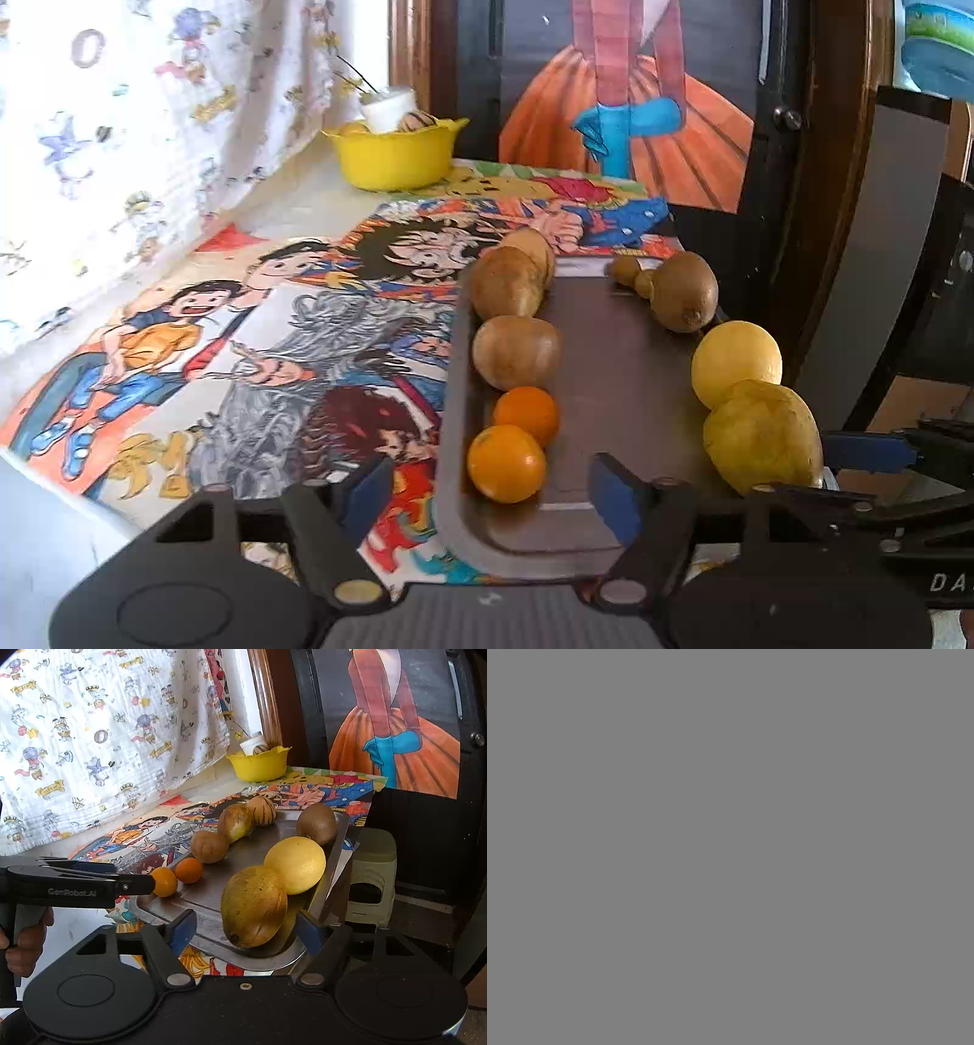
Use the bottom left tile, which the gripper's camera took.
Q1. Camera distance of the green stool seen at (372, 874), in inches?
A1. 29.2 in

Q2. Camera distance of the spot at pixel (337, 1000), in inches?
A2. 1.8 in

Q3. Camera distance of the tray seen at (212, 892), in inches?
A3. 9.7 in

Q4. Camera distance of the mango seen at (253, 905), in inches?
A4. 6.0 in

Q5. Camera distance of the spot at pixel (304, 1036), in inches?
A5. 1.4 in

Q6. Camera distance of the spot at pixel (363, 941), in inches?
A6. 3.1 in

